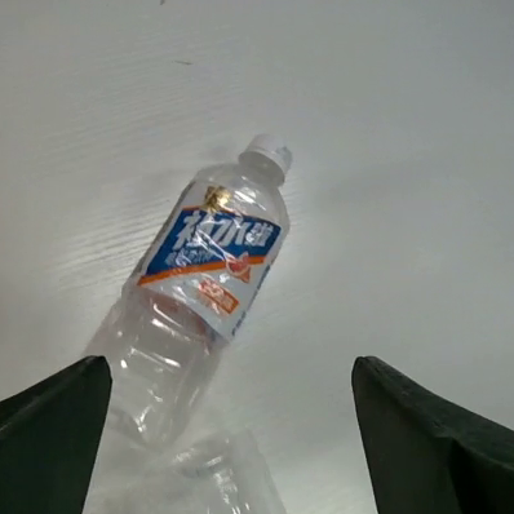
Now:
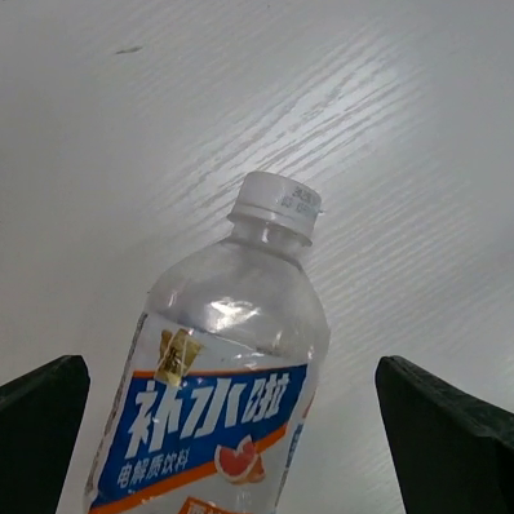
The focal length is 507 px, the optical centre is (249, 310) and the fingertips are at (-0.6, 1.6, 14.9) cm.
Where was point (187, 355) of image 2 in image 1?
[222, 200]
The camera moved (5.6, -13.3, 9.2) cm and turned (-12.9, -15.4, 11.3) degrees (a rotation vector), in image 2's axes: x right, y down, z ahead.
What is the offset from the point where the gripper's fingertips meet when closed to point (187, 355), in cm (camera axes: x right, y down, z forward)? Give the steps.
Same point in image 1: (222, 200)
Lens distortion: small
With the camera's turn undone = (222, 200) rotated by (12.9, 15.4, -11.3) degrees = (327, 63)
Disparity in y = 63 − 355 = -292 px
Pixels from centre = 63 − 310 = -247 px
Depth = (focal length × move down − pixels from centre × move ahead) / disparity = (507 × (-13.3) − (-247) × 9.2) / (-292) = (-6743.1 − (-2272.4)) / (-292) = -4470.7 / (-292) = 15.3 cm
Right of the camera = (x − centre x) × depth / focal length = (187 − 249) × 15.3 / 507 = -1.9 cm
Down from the camera = (y − centre y) × depth / focal length = (355 − 310) × 15.3 / 507 = 1.4 cm
Offset = (right, down, depth) − fingertips = (-1.9, 1.4, 15.3) − (-0.6, 1.6, 14.9) = (-1.3, -0.2, 0.4) cm
Between the fingers? yes
